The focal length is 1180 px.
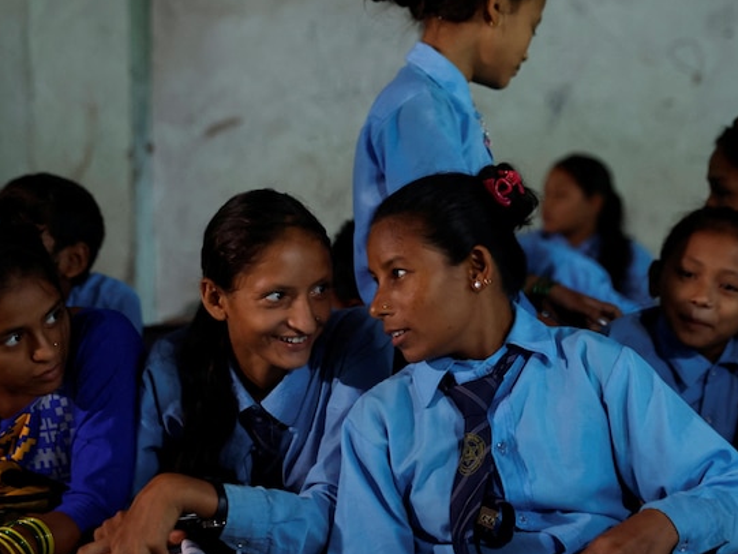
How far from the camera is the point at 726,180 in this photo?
125 inches

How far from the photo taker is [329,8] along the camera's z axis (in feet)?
15.9

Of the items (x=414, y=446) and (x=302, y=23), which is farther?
(x=302, y=23)

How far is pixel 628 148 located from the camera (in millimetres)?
4655

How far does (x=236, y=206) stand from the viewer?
229 cm

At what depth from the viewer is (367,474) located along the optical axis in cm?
197

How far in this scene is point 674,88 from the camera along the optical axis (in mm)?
4552

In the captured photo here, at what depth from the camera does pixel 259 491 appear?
6.54 ft

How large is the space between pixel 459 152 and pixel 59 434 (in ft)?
3.32

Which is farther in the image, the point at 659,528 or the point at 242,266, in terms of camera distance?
the point at 242,266

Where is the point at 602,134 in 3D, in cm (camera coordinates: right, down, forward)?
(93, -57, 468)

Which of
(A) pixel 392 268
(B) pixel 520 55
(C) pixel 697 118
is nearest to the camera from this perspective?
(A) pixel 392 268

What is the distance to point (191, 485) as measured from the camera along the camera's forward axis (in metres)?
1.93

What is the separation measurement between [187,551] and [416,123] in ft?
3.56

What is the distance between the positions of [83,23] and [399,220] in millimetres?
3133

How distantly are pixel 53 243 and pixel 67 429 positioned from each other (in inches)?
31.0

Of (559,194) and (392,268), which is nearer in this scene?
(392,268)

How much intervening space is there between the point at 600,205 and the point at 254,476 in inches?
104

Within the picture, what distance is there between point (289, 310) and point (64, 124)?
9.47 ft

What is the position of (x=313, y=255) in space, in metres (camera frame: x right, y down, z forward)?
(-0.11, -0.04, 2.25)

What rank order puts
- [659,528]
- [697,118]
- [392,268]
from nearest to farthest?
[659,528]
[392,268]
[697,118]

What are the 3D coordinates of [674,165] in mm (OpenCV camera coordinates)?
(1209, -440, 4612)

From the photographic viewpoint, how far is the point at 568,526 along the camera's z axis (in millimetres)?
1889
